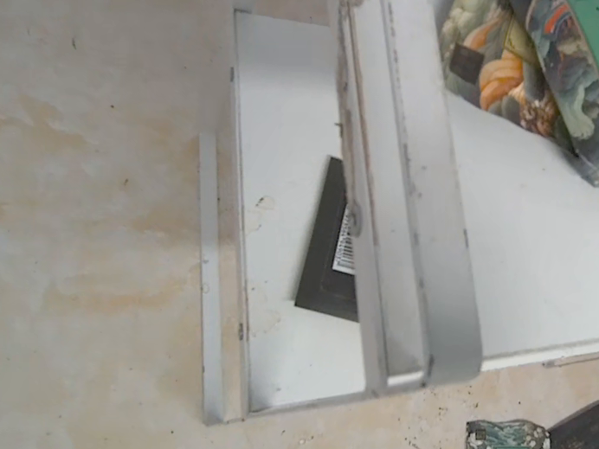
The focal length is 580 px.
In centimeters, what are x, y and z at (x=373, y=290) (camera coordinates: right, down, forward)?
(1.7, 1.3, 12.5)

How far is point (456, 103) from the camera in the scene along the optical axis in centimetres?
14.5

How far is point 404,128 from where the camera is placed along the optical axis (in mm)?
114

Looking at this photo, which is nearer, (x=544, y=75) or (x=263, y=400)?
(x=544, y=75)

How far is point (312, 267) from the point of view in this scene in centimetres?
30.3

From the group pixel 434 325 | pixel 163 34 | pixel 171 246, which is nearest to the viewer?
pixel 434 325

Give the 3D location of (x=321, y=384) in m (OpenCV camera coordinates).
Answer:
(0.014, 0.072, 0.293)

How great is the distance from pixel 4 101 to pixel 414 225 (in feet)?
1.362

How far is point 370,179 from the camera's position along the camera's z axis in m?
0.130

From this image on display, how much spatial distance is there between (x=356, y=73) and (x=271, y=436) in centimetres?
34.7

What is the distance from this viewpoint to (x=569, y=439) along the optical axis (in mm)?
480

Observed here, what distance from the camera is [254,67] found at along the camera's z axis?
0.328 m

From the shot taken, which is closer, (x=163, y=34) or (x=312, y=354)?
(x=312, y=354)

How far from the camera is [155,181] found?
46.7 centimetres

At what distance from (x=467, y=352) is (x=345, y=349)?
0.648 ft

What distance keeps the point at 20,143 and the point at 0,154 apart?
13 millimetres

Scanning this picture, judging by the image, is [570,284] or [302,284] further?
[302,284]

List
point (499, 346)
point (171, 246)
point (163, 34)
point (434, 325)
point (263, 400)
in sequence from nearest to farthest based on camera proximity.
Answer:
point (434, 325) < point (499, 346) < point (263, 400) < point (171, 246) < point (163, 34)

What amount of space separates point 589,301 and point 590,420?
1.389 ft

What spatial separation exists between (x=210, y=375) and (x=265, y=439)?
0.183ft

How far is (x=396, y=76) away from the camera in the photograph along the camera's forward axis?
0.117 metres

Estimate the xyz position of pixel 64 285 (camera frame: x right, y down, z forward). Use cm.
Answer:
(-14.2, 3.5, 43.7)

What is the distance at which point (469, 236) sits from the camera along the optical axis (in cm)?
13.6
